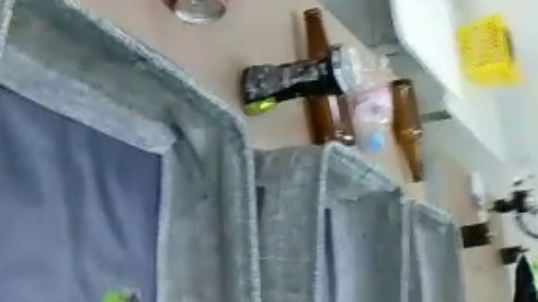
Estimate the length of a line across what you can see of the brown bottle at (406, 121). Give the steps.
True span ≈ 17.0 cm
Opposite edges: (404, 80), (410, 169)
Apparent span = √((410 - 404)² + (169 - 80)²) = 89 px
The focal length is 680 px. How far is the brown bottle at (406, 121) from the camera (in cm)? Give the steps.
Distance from the camera = focal length · true span / apparent span = 680 · 17.0 / 89 = 129.9 cm
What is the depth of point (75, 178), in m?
0.470
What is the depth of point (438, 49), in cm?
188.0
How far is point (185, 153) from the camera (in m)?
0.584
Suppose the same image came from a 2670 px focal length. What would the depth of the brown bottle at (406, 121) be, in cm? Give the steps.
Distance from the camera = focal length · true span / apparent span = 2670 · 17.0 / 89 = 510.0 cm
